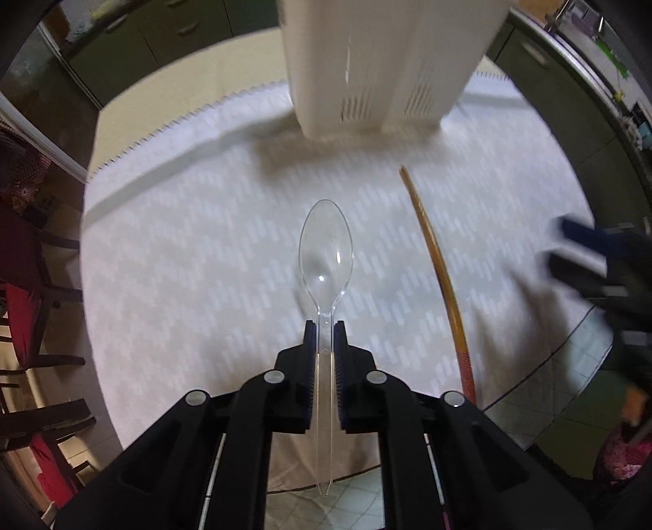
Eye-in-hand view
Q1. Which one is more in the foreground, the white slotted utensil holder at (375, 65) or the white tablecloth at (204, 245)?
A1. the white slotted utensil holder

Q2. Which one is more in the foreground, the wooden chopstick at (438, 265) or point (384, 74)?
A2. point (384, 74)

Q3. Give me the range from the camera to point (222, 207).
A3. 16.7 cm

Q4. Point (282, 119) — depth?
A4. 18.3 cm

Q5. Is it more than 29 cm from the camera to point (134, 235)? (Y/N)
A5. N

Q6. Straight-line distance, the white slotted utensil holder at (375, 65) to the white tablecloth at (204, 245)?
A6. 16.2 cm

